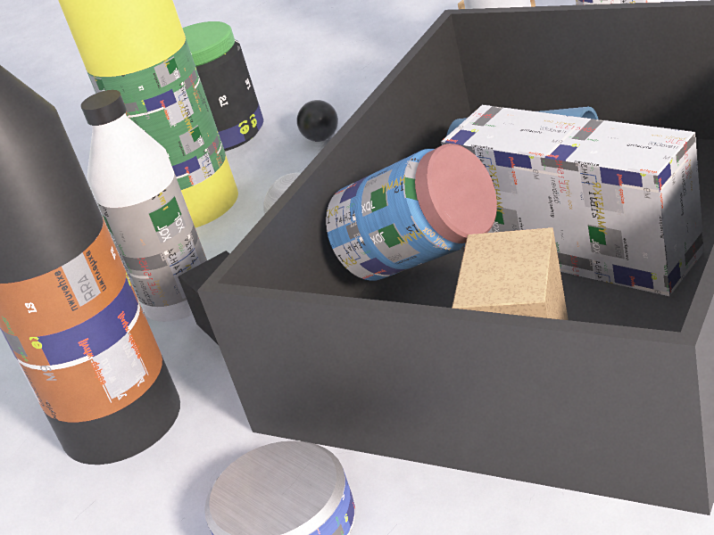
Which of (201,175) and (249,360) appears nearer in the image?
(249,360)

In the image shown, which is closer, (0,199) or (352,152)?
(0,199)

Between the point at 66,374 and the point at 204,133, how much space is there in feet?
1.048

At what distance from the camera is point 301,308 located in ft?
2.147

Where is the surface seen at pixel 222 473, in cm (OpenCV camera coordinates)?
(-8.1, 12.4, 67.4)

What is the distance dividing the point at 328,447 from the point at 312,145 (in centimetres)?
42.4

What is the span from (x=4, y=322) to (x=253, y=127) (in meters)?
0.457

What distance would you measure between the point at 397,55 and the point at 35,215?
0.624 m

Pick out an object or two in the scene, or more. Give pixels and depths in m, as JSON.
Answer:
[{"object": "box", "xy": [594, 192], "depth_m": 0.748}, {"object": "jar", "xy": [411, 212], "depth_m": 0.721}]

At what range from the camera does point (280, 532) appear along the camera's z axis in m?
0.623

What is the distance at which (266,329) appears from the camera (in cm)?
68.0

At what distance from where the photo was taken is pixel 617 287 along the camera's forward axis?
783 mm

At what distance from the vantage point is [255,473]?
26.25 inches

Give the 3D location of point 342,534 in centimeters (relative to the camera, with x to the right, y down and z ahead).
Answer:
(-0.8, 15.3, 64.4)

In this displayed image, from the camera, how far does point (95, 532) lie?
0.709m

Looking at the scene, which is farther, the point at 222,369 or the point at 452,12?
the point at 452,12

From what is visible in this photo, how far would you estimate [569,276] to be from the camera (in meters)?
0.806

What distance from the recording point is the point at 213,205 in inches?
39.26
